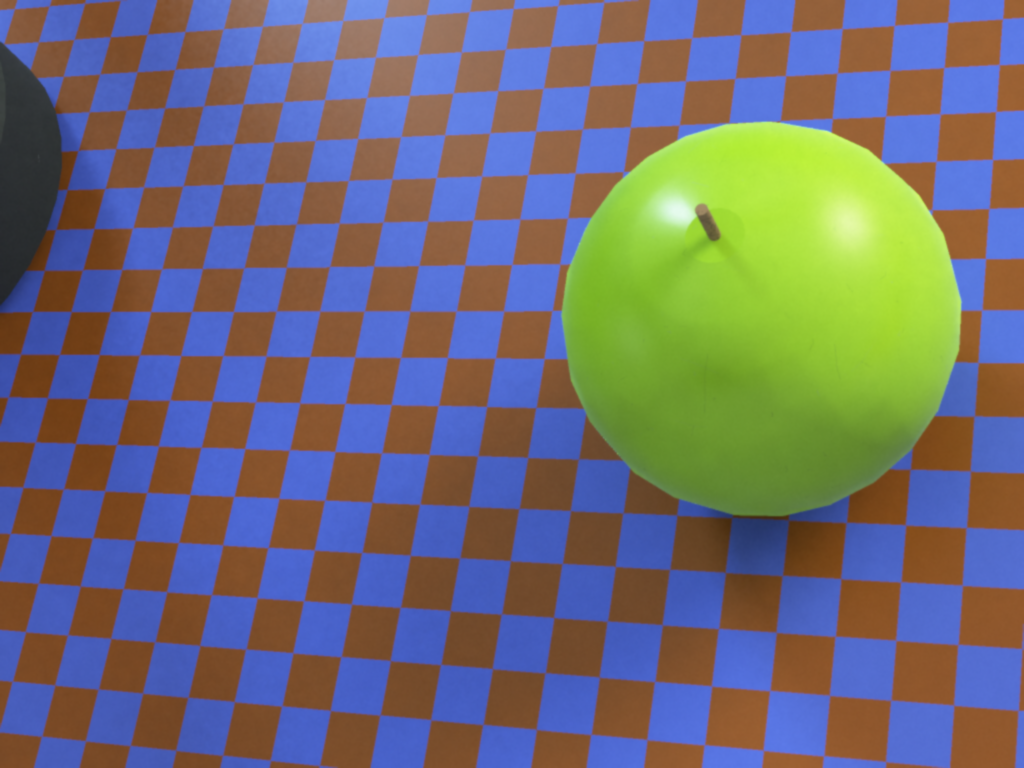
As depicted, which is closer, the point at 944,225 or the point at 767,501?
the point at 767,501

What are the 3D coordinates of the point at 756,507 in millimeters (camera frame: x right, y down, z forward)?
(48, 24, 353)

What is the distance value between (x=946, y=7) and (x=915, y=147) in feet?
0.125

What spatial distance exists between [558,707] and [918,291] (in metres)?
0.121

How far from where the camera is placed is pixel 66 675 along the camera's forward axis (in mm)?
434

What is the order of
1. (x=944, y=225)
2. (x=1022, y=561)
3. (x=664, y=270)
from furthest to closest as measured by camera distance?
1. (x=944, y=225)
2. (x=1022, y=561)
3. (x=664, y=270)

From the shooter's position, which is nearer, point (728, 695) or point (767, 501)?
point (767, 501)

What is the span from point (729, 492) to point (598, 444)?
66 millimetres

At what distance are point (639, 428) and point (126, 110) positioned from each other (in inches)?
8.77

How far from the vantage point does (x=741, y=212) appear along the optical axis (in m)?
0.335

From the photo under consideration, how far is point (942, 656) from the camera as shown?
0.364m

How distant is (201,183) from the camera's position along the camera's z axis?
18.99 inches

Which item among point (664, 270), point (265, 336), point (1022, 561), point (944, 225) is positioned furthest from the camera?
point (265, 336)

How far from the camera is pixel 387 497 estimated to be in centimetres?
42.3

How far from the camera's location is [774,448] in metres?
0.336

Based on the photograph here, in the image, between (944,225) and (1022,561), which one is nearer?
(1022,561)

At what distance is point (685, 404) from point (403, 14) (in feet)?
0.621

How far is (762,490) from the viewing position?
34.5 cm

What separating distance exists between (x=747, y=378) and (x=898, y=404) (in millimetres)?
31

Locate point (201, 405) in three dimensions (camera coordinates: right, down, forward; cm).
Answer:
(-7.9, 0.5, 45.3)

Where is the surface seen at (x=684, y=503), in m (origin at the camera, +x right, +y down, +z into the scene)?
(0.038, 0.026, 0.397)

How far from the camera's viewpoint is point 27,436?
0.468 metres

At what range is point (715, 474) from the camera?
34.4 cm
